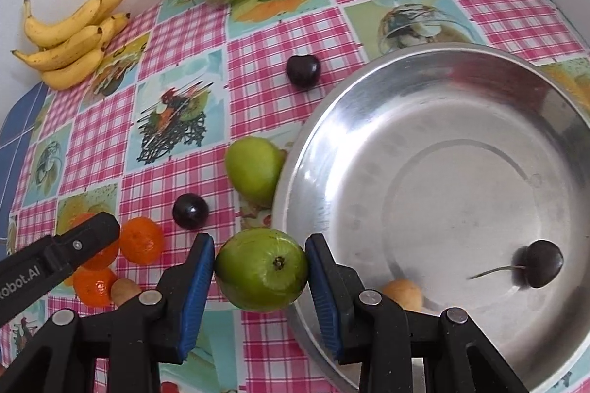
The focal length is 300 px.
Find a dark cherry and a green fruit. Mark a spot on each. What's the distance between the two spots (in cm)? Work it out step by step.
Dark cherry: pixel (190, 209), depth ~ 20.7 cm
Green fruit: pixel (260, 266), depth ~ 10.0 cm
Difference in the image plane ~ 4.8 cm
Depth difference = 20.7 - 10.0 = 10.7 cm
Distance = sqrt(difference in the image plane**2 + depth difference**2) = sqrt(4.8**2 + 10.7**2) = 11.7 cm
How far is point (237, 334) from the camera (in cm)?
17.3
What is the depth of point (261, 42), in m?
0.280
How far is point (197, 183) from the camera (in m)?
0.238
